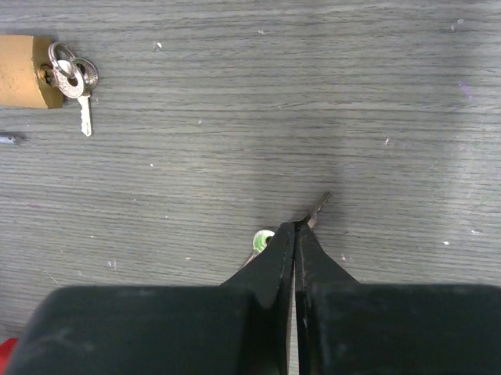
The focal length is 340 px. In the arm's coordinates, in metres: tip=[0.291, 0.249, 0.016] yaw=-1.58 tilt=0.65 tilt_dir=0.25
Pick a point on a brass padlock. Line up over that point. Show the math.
Brass padlock: pixel (17, 64)
Going straight down, the gripper lands at: (295, 228)
Error right in the image ≈ -0.116 m
Error up in the image ≈ 0.071 m
Image right, in the arm's axes = (cos(yaw), sin(yaw)) = (cos(-1.58), sin(-1.58)) = (-0.009, -1.000)
Image up, in the arm's axes = (-sin(yaw), cos(yaw)) = (1.000, -0.009)
Move = error right × image right + error up × image up = -0.116 × (-0.009, -1.000) + 0.071 × (1.000, -0.009) = (0.072, 0.115) m
New position = tip + move = (0.291, 0.249) + (0.072, 0.115) = (0.363, 0.364) m
Length of the move = √(0.072² + 0.115²) = 0.136 m
Lined up before the move (within 0.02 m)? 0.136 ≥ 0.02, so no
